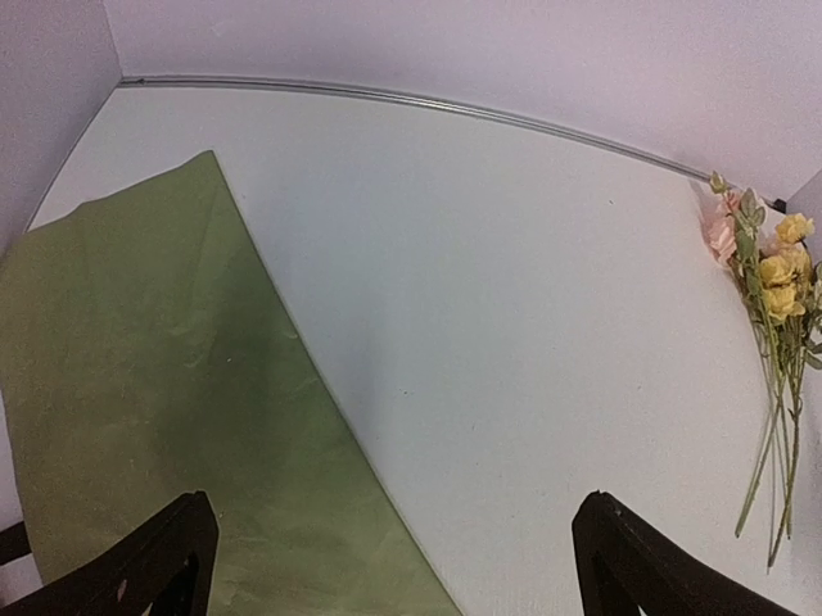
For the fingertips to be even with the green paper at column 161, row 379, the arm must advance 18.0 cm.
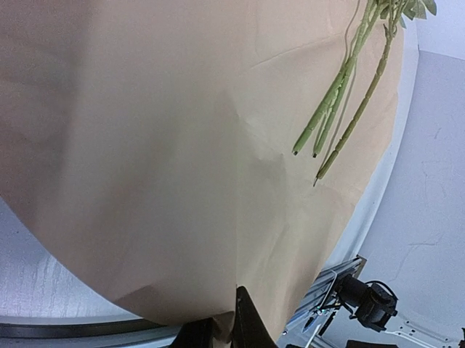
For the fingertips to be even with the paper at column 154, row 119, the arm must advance 3.1 cm.
